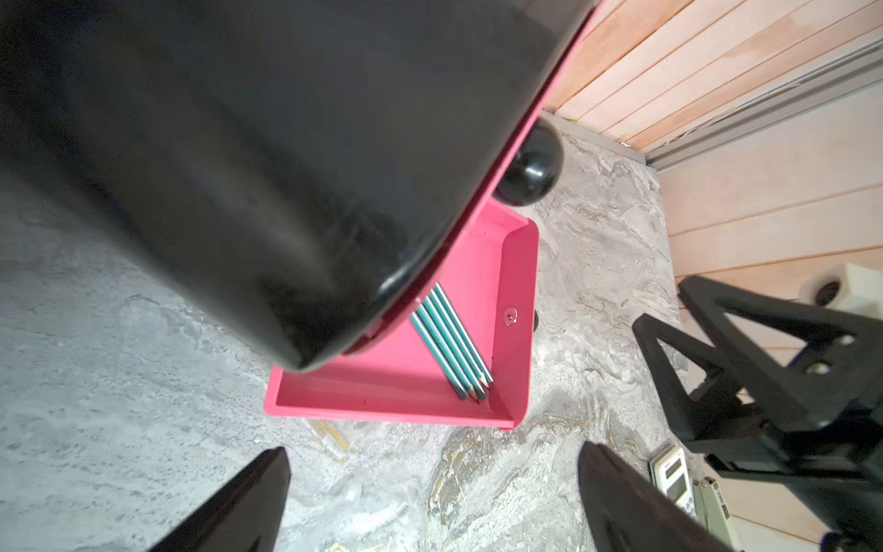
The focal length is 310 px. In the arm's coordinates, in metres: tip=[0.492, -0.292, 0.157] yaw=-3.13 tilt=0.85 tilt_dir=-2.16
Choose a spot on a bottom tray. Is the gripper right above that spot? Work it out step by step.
Bottom tray: pixel (387, 384)
Spot straight below the gripper: (324, 398)
Offset right in the image ≈ 0.047 m
Offset up in the image ≈ 0.005 m
Image right, in the arm's axes = (cos(yaw), sin(yaw)) = (cos(-3.13), sin(-3.13)) = (-1.000, -0.012)
Image up, in the arm's axes = (-sin(yaw), cos(yaw)) = (0.012, -1.000)
Move = offset right · image right + offset up · image up = 0.047 · (-1.000, -0.012) + 0.005 · (0.012, -1.000) = (-0.047, -0.006) m
Goal = tip + move = (0.492, -0.292) + (-0.047, -0.006) = (0.445, -0.298) m
Length of the move = √((-0.047)² + (-0.006)²) = 0.047 m
Lined up (within 0.02 m)? 0.047 ≥ 0.02, so no
